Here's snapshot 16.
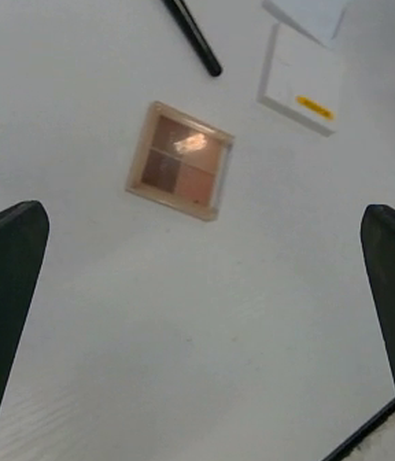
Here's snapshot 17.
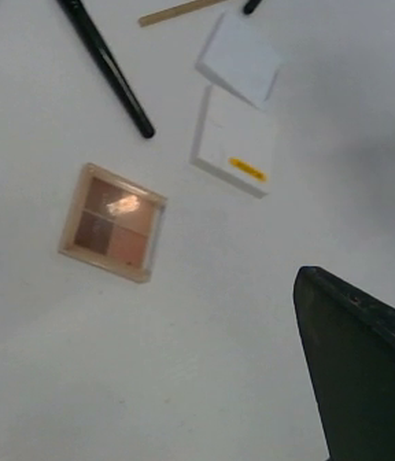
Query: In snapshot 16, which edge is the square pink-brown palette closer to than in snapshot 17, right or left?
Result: right
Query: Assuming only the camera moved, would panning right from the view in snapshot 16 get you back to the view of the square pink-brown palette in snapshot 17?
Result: yes
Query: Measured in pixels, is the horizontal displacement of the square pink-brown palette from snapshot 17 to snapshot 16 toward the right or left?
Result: right
